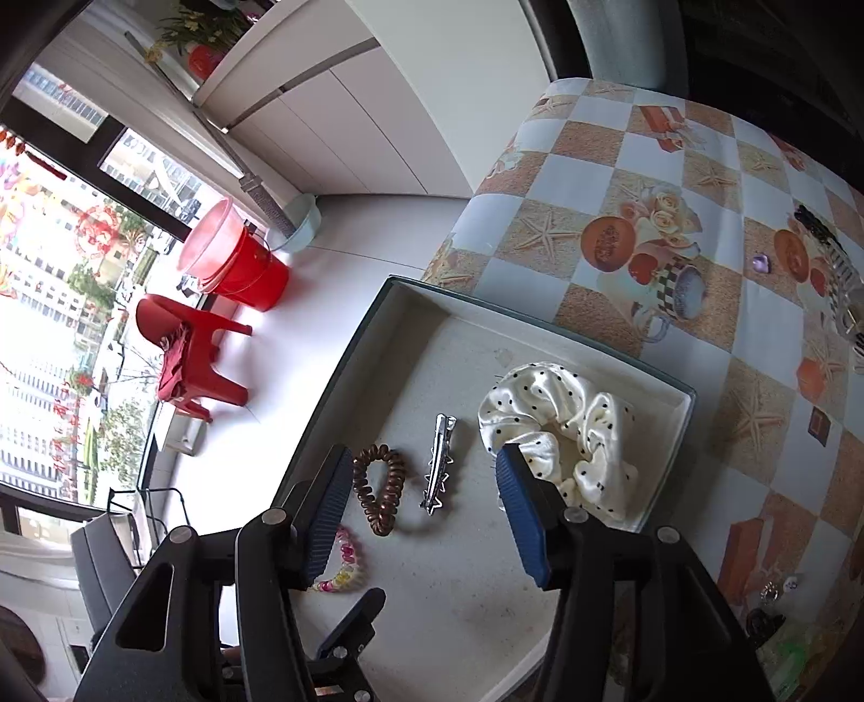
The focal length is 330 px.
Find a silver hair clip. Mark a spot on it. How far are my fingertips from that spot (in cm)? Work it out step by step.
Where the fingertips would meet: at (426, 460), depth ≈ 12.9 cm
Silver hair clip: at (437, 464), depth ≈ 20.0 cm
Forward = object depth - fingertip depth = 20.0 - 12.9 = 7.1 cm
Right of the fingertips ≈ 0.8 cm
Down from the fingertips ≈ 2.3 cm
Total distance = sqrt(forward^2 + right^2 + down^2) = sqrt(7.1^2 + 0.8^2 + 2.3^2) = 7.5 cm
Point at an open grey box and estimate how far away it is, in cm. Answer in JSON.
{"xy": [684, 400], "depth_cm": 13.4}
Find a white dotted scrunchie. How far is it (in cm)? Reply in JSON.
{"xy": [562, 433], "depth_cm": 16.6}
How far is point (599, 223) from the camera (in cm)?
21.1
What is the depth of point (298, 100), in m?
0.707
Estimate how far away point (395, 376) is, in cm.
24.4
